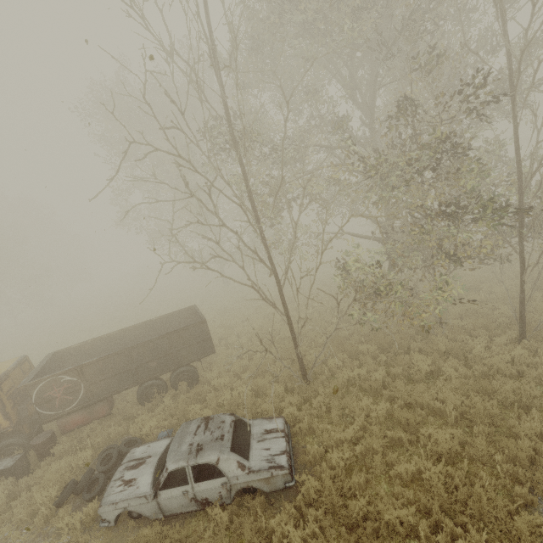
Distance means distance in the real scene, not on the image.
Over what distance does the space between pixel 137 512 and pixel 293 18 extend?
14597 millimetres

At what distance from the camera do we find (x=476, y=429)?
609 centimetres

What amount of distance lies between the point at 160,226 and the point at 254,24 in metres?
16.7

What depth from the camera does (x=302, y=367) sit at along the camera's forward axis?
8727 millimetres

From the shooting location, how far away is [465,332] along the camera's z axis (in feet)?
32.4

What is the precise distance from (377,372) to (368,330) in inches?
112

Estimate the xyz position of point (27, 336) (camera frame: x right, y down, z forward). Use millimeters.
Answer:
(-21282, 5663, 23688)

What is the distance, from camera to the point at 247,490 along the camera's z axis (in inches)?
237

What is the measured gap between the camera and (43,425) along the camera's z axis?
10266mm

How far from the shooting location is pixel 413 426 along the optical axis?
6.70m

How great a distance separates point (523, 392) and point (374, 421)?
3500mm

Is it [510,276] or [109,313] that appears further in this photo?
[109,313]

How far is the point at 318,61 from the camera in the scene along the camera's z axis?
1216 cm

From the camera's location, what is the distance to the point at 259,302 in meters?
18.5

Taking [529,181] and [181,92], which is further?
[181,92]

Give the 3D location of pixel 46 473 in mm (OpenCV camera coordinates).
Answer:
(-6262, 5625, 7547)

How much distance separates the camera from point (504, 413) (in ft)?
21.7

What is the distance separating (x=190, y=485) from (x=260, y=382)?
12.4ft

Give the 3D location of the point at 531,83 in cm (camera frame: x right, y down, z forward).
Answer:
(636, -460, 664)

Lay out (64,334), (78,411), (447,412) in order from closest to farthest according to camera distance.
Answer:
(447,412) → (78,411) → (64,334)

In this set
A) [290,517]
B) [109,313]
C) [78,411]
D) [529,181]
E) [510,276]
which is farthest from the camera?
[109,313]

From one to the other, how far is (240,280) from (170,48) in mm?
20070
